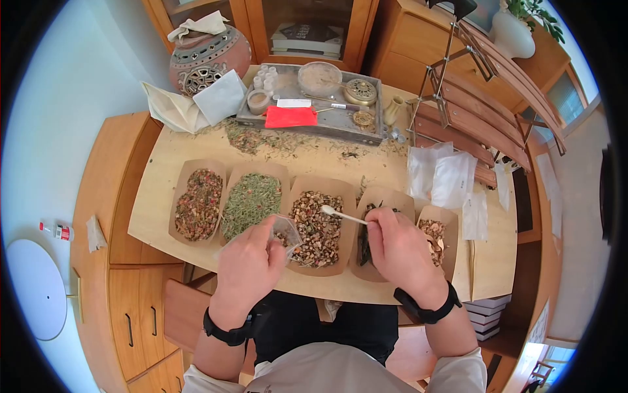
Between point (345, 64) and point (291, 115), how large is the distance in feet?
1.395

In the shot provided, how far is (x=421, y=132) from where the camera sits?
0.395 metres

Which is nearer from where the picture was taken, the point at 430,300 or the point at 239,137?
the point at 430,300

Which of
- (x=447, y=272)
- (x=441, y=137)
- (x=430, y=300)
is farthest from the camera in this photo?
(x=441, y=137)

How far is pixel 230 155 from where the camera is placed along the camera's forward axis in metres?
0.401

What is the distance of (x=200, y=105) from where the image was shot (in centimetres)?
36.2

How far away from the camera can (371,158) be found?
16.16 inches

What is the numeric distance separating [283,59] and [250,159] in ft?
1.648

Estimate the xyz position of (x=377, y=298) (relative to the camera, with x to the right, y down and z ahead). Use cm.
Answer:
(12.8, 19.3, 32.5)

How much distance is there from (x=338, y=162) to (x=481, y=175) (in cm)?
37.4

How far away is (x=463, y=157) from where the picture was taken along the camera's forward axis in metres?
0.337

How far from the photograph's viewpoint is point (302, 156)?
407mm

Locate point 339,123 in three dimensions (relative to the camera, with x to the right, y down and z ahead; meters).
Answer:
(0.069, -0.158, 0.426)

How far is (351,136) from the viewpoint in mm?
391

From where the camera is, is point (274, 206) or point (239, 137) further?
point (239, 137)

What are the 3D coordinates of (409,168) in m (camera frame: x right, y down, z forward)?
(0.205, -0.052, 0.370)

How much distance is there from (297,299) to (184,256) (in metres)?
0.383

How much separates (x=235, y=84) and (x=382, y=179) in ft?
1.218

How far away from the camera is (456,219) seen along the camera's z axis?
0.344 m

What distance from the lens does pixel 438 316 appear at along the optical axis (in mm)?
197

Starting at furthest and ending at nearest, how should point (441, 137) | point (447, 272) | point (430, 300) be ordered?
point (441, 137), point (447, 272), point (430, 300)

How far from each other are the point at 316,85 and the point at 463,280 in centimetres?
55.9
